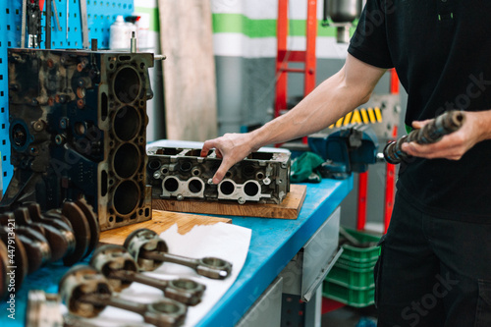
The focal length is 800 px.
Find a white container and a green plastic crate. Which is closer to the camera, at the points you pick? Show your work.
White container: pixel (120, 34), depth: about 265.4 cm
Green plastic crate: pixel (349, 295), depth: about 336.5 cm
Depths: 265.4 < 336.5
Closer to the camera: white container
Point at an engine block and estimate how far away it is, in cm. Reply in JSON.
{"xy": [81, 132], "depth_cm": 196.1}
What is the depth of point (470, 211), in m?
1.898
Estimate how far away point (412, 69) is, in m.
1.984
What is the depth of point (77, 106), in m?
1.948
